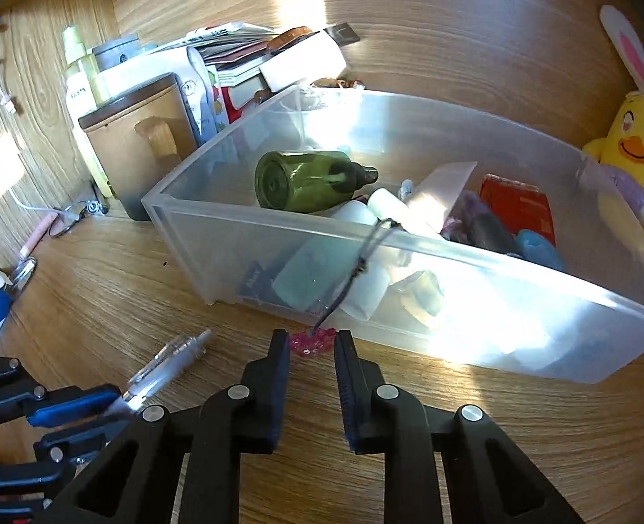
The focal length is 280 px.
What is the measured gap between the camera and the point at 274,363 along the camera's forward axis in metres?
0.091

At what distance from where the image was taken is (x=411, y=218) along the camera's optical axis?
0.136 meters

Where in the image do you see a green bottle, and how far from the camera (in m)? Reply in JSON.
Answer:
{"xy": [309, 181], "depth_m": 0.150}

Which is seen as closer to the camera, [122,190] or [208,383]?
[208,383]

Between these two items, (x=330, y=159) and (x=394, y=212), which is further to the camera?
(x=330, y=159)

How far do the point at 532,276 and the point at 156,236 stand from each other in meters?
0.239

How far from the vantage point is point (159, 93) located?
148mm

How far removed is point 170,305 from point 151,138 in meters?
0.106

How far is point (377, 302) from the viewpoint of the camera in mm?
101

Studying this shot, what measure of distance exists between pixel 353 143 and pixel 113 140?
0.189 meters

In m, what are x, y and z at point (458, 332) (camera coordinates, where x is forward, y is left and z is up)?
(0.099, -0.055, -0.028)

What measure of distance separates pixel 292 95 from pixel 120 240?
191mm

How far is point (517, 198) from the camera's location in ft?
0.523

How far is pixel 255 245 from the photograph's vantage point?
9.6 centimetres

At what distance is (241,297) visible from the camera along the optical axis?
141mm

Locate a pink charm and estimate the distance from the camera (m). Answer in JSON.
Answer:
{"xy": [314, 342], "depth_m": 0.134}

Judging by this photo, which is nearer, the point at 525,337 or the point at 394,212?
the point at 525,337

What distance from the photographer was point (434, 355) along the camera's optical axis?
124 millimetres

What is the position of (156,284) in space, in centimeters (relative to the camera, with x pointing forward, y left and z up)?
(16.6, 11.3, -1.5)
